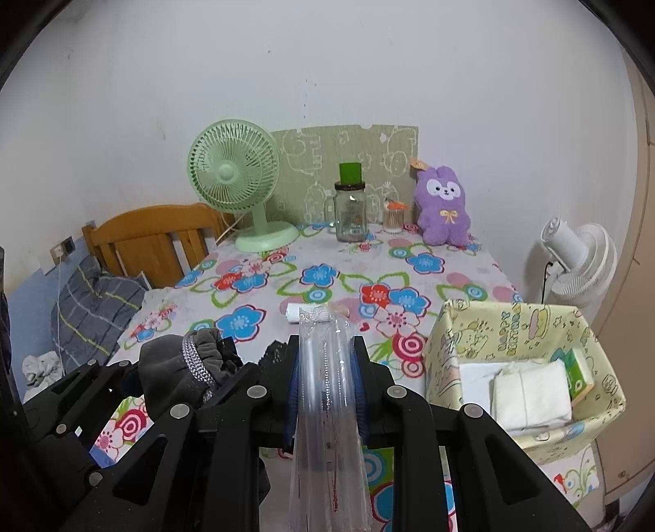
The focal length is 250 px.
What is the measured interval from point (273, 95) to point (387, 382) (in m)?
0.740

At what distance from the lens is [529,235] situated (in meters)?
0.635

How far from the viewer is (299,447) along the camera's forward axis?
0.246 feet

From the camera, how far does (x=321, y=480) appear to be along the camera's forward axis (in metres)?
0.068

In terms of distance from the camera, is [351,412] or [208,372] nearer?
[351,412]

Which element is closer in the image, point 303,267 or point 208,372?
point 208,372

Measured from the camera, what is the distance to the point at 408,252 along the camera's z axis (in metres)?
0.543

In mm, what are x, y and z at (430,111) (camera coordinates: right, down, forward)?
(278, -450, 520)

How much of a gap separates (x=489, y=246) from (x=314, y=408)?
0.822 m

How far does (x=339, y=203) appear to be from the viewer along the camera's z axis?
565mm

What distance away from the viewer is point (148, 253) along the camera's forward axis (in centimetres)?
85.6

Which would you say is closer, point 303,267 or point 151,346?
point 151,346

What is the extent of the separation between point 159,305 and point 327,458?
50.2 cm

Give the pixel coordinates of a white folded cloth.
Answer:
[532, 393]

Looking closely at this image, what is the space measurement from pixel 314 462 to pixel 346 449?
12mm

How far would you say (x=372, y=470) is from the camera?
185 millimetres

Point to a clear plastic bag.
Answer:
(328,409)

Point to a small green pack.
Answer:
(577,368)

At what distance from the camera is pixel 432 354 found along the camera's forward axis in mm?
234

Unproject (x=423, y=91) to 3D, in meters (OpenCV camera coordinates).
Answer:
(0.258, -0.499, 0.492)
